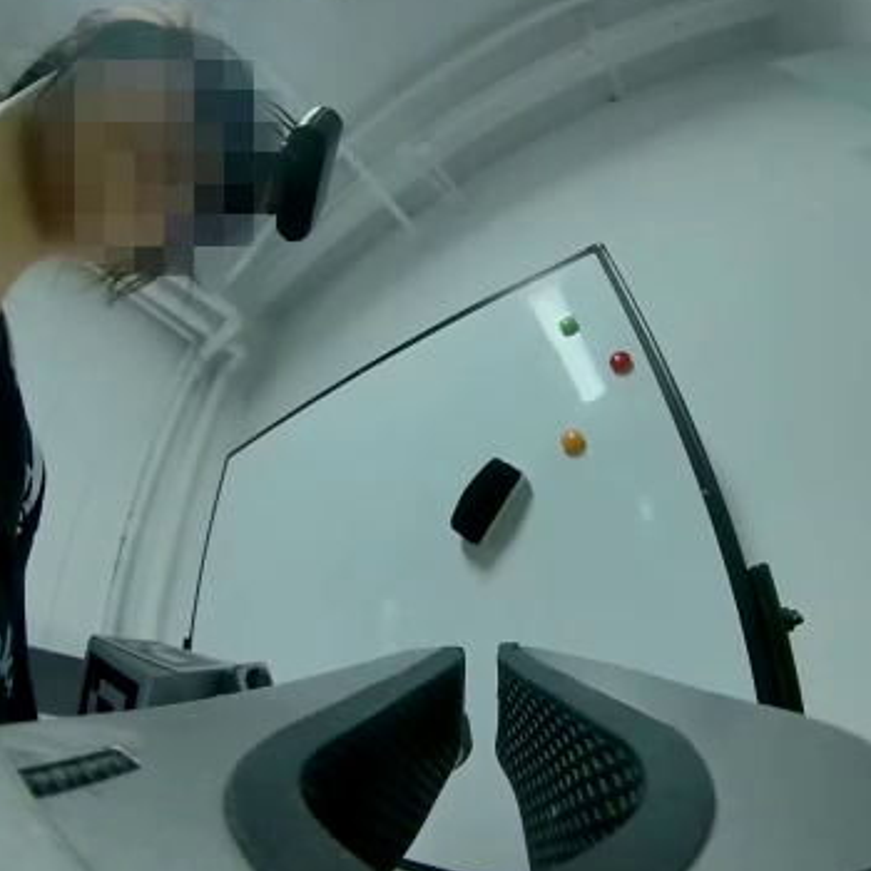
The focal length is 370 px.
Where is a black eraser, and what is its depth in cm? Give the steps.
Location: (493, 484)
Edge pixels: (460, 534), (507, 463)
Span in pixels = sqrt((507 - 460)^2 + (534 - 463)^2) = 85 px
Physical span: about 10.4 cm
Depth = focal length * physical span / span in pixels = 370 * 10.4 / 85 = 45.3 cm
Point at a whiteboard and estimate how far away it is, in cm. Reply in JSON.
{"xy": [334, 556], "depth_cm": 60.4}
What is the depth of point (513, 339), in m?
0.592
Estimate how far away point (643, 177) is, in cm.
114.0
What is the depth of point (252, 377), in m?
2.076
